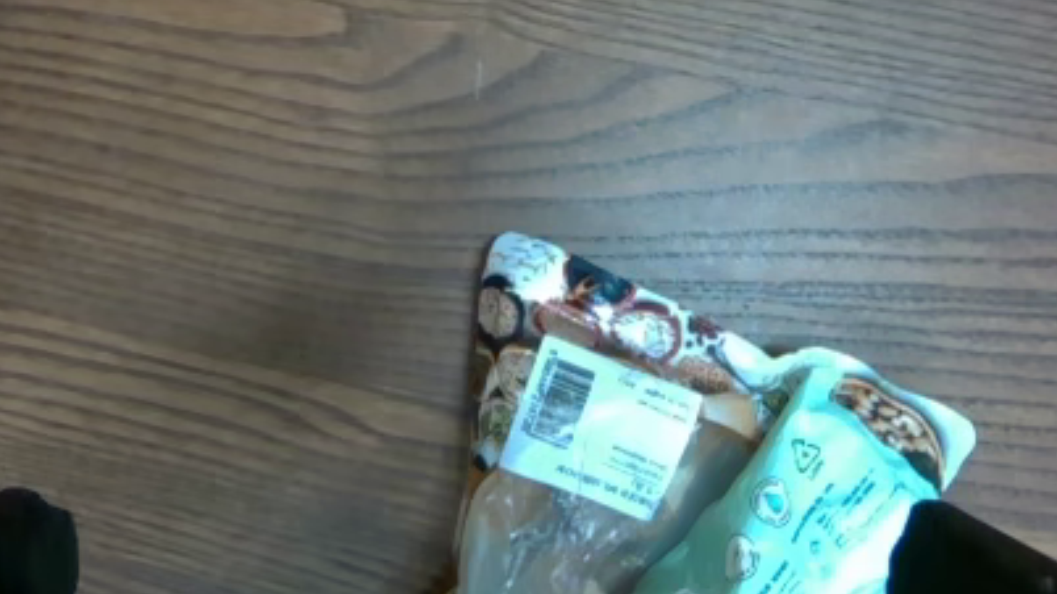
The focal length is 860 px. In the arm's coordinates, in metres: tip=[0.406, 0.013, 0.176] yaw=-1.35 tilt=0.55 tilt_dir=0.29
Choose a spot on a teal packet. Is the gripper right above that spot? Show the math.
Teal packet: pixel (758, 550)
Spot straight below the gripper: (489, 406)
Gap right in the image ≈ 0.071 m
Gap up in the image ≈ -0.034 m
Image right, in the arm's axes = (cos(yaw), sin(yaw)) = (cos(-1.35), sin(-1.35)) = (0.219, -0.976)
Image up, in the arm's axes = (-sin(yaw), cos(yaw)) = (0.976, 0.219)
Move = gap right × image right + gap up × image up = 0.071 × (0.219, -0.976) + (-0.034) × (0.976, 0.219) = (-0.018, -0.077) m
Goal = tip + move = (0.406, 0.013) + (-0.018, -0.077) = (0.388, -0.064) m
Length of the move = √((-0.018)² + (-0.077)²) = 0.079 m
Lined up (within 0.02 m)? 0.079 ≥ 0.02, so no
